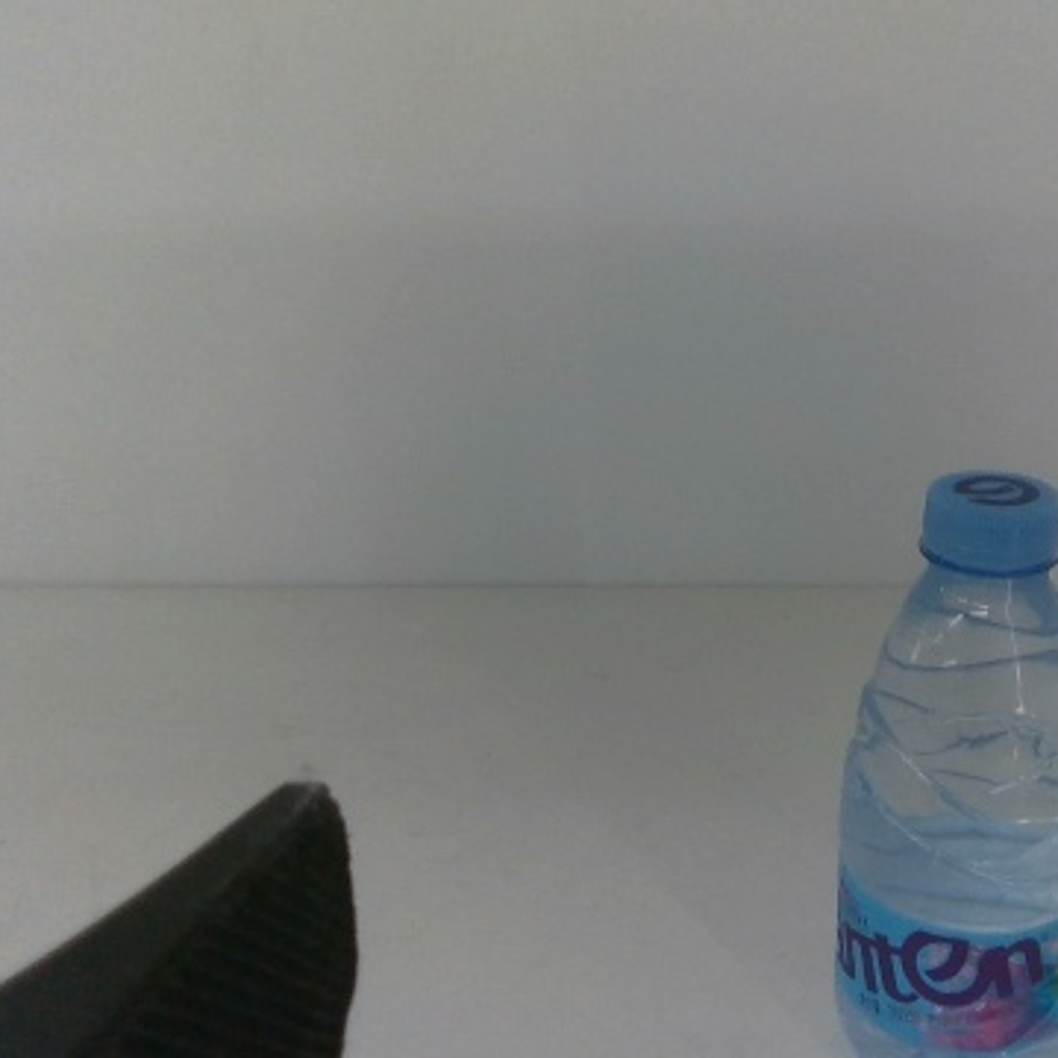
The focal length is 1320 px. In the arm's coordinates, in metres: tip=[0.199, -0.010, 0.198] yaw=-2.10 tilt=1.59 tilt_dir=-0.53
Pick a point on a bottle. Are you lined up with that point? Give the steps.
Bottle: pixel (971, 762)
Going straight down, the gripper lands: below the image
Offset right in the image ≈ 0.058 m
Offset up in the image ≈ 0.171 m
Image right, in the arm's axes = (cos(yaw), sin(yaw)) = (cos(-2.10), sin(-2.10)) = (-0.505, -0.863)
Image up, in the arm's axes = (-sin(yaw), cos(yaw)) = (0.863, -0.505)
Move = offset right * image right + offset up * image up = 0.058 * (-0.505, -0.863) + 0.171 * (0.863, -0.505) = (0.118, -0.136) m
New position = tip + move = (0.199, -0.010) + (0.118, -0.136) = (0.317, -0.146) m
Distance to move = sqrt(0.118^2 + (-0.136)^2) = 0.180 m
Lined up (within 0.02 m)? 0.180 >= 0.02, so no
